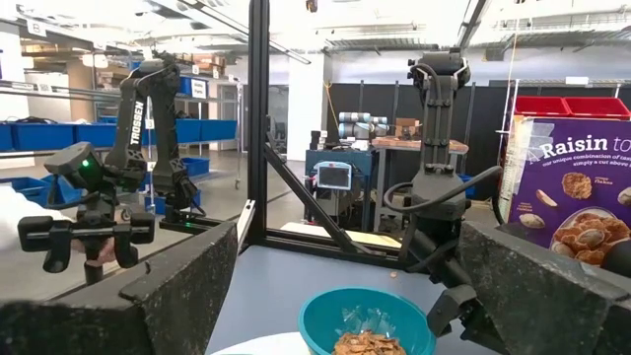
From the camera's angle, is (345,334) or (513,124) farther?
(513,124)

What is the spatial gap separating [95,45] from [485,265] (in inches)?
192.19

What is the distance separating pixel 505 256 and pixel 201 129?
13.133 feet

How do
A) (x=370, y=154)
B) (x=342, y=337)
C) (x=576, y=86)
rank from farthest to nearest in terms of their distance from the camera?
(x=576, y=86)
(x=370, y=154)
(x=342, y=337)

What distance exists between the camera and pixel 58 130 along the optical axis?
9.072ft

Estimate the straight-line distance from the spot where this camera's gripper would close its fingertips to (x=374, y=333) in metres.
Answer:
0.333

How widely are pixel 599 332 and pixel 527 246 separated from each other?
0.026m

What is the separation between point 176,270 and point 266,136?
626 millimetres

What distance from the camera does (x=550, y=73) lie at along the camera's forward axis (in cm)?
431.0

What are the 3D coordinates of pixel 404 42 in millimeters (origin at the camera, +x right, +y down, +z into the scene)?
(1330, -2059, 4788)

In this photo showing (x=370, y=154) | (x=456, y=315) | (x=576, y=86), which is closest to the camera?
(x=456, y=315)

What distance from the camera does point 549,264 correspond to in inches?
2.80

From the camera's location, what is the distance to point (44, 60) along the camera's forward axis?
3808 mm

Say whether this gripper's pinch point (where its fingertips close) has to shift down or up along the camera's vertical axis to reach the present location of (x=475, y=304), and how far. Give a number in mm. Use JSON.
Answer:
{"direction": "down", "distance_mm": 107}

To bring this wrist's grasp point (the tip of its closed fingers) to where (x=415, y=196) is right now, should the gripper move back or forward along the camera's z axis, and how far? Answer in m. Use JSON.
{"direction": "forward", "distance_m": 0.260}

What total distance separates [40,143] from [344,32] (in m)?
4.012

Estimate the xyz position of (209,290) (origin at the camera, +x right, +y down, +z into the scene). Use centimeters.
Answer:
(-2.9, 3.0, 8.5)

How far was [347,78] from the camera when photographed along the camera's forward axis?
16.658 feet

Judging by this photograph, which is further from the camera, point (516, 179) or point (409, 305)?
point (516, 179)

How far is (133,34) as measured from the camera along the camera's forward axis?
182.30 inches

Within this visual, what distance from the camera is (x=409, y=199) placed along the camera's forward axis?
385 millimetres

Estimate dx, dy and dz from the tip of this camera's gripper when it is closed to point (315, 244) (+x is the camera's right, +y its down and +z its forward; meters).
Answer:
(-0.012, 0.124, 0.593)

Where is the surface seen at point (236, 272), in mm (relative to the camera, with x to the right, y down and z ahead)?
(-151, 175, 593)

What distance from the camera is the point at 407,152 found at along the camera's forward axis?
291.8cm

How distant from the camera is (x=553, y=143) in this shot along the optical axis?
15.89 inches

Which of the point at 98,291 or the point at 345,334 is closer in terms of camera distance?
the point at 98,291

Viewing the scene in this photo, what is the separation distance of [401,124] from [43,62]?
14.068 ft
